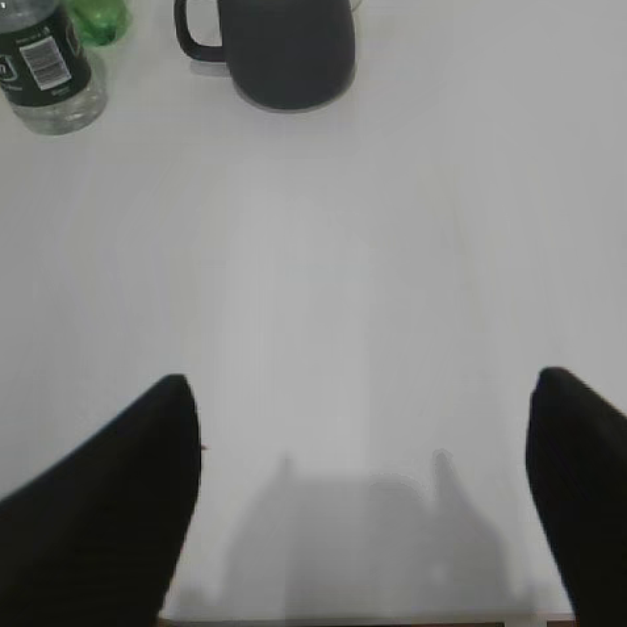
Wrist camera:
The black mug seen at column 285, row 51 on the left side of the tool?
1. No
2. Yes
2
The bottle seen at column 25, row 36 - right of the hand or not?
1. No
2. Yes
1
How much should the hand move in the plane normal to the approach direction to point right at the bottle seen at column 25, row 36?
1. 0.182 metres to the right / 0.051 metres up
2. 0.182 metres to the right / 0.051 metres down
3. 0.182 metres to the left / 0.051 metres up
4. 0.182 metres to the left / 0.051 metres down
3
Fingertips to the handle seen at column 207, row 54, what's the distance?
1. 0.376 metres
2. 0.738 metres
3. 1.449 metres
1
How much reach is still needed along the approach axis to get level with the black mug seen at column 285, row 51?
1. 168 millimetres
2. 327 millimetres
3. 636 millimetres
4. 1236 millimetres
2
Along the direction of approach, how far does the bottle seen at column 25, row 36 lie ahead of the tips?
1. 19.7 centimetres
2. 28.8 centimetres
2
